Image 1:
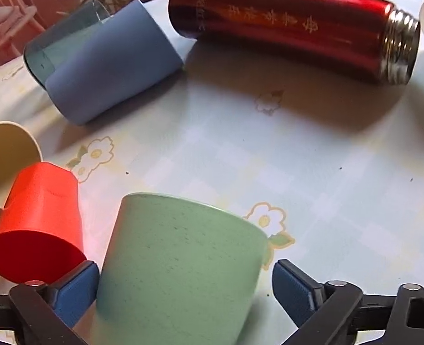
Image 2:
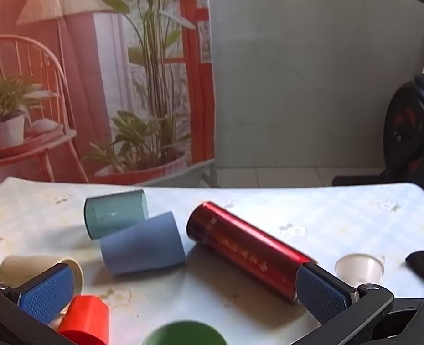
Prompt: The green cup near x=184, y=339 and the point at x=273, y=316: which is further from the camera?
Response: point at x=273, y=316

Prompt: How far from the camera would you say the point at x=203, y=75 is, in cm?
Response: 115.9

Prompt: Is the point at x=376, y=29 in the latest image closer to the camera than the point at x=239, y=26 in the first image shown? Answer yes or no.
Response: no

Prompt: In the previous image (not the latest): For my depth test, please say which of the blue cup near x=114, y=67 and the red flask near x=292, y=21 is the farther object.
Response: blue cup

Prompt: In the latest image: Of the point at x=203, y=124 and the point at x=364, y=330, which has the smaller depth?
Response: point at x=364, y=330

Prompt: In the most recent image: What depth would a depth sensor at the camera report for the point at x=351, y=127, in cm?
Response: 153.5

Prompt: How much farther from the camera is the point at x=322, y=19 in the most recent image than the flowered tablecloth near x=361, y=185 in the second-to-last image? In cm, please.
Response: 111.4

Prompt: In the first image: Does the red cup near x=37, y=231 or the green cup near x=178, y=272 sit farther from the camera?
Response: red cup

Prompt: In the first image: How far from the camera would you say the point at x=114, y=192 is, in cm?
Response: 24.1

